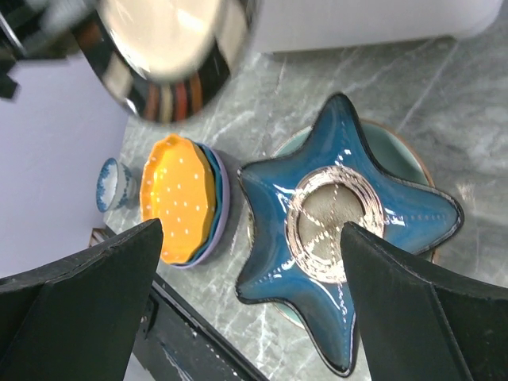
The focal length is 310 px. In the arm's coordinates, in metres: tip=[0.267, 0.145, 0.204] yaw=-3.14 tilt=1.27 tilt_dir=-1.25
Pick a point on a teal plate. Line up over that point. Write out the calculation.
Teal plate: at (397, 151)
Where the gripper would land: (405, 249)
Gap right in the picture ≈ 0.022 m, ignoring height (the point only appears left of the landing spot because of the viewpoint)
Gap up in the picture ≈ 0.073 m
Picture right, in the arm's axes = (cos(yaw), sin(yaw)) = (cos(-3.14), sin(-3.14)) = (-1.000, -0.002)
Picture up, in the arm's axes = (-sin(yaw), cos(yaw)) = (0.002, -1.000)
Move = gap right · picture right + gap up · picture up = 0.022 · (-1.000, -0.002) + 0.073 · (0.002, -1.000) = (-0.022, -0.073) m
Goal = tip + move = (0.267, 0.145) + (-0.022, -0.073) = (0.245, 0.072) m
Distance to move = √((-0.022)² + (-0.073)²) = 0.076 m
Lined up to begin with (within 0.02 m)? 0.076 ≥ 0.02, so no
